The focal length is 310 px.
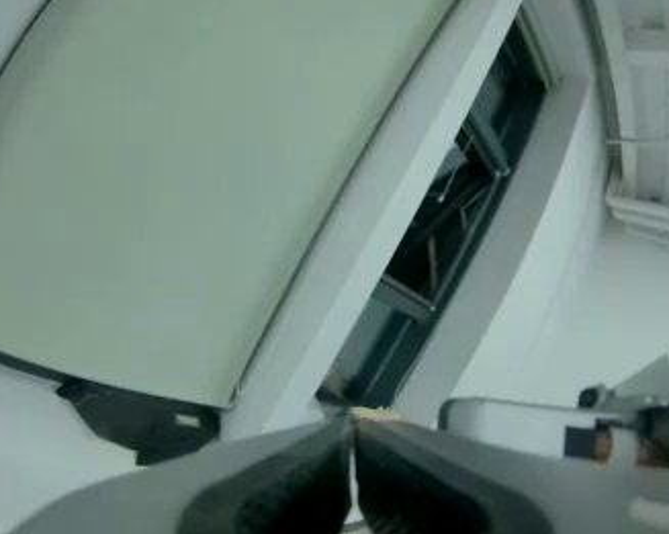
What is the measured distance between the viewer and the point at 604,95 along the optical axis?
1.336 metres

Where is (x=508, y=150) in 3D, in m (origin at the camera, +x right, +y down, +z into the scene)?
(0.877, -0.595, 1.384)

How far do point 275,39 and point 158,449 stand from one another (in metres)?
0.928

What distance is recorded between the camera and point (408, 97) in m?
0.772

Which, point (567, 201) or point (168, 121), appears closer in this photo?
point (168, 121)

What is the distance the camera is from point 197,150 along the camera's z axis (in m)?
0.549

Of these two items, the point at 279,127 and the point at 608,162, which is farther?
the point at 608,162

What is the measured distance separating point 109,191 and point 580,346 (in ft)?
9.198

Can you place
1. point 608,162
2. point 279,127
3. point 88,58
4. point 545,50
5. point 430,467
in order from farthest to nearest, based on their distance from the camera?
point 608,162, point 545,50, point 279,127, point 88,58, point 430,467

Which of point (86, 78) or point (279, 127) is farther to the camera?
point (279, 127)

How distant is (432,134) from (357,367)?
1.166m

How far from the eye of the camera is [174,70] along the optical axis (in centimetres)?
47.7

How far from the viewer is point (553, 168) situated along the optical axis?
119.2 cm

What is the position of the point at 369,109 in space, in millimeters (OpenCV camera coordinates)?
(88, -406, 740)

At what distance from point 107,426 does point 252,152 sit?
67.7 centimetres

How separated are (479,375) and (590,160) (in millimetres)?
1397

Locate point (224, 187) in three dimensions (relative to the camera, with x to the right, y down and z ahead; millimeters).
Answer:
(-226, -164, 601)

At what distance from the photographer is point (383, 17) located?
0.672m

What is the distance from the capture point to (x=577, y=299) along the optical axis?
205.2 cm

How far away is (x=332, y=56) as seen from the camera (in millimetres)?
639

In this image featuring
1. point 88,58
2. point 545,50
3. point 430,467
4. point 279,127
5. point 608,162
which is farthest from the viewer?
point 608,162

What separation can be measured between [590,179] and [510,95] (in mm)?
706

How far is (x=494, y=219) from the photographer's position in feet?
4.303
